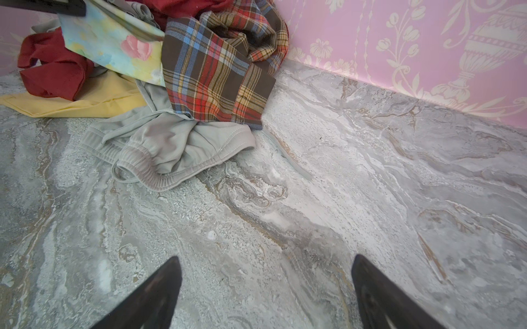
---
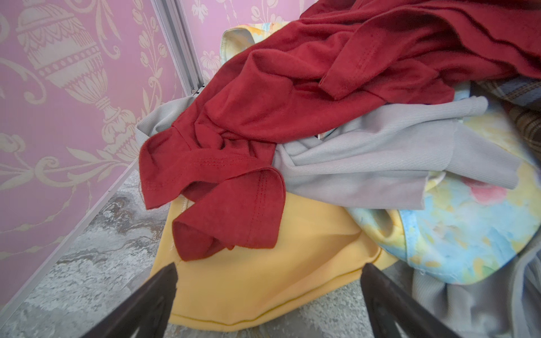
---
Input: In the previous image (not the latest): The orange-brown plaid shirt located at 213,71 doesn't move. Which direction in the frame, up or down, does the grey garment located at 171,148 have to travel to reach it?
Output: up
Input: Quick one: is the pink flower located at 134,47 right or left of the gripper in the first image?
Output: left
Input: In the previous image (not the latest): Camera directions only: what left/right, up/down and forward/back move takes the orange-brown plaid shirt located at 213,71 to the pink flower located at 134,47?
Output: left by 96 mm; up by 16 mm; back by 33 mm
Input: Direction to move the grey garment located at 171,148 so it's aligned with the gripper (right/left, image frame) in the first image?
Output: right
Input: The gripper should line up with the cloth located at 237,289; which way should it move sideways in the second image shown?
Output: left
